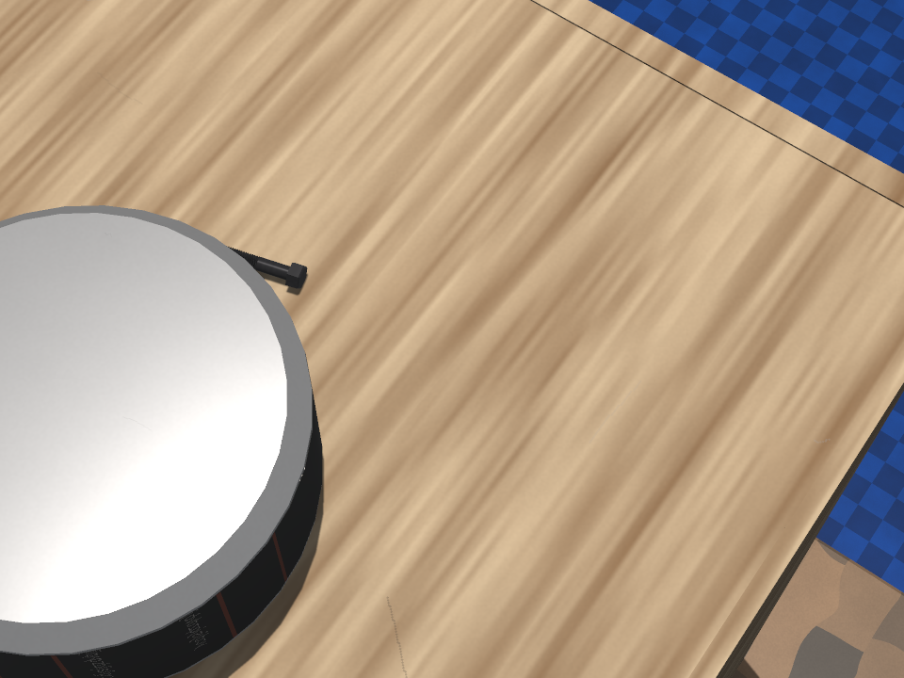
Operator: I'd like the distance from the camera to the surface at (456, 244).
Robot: 13.2 inches.
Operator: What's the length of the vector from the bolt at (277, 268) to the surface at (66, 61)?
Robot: 2.8 inches.
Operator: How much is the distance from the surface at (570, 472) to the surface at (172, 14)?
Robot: 5.4 inches.
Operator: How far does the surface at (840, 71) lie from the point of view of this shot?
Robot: 65.4 inches.
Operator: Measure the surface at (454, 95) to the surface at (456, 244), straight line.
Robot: 1.4 inches.
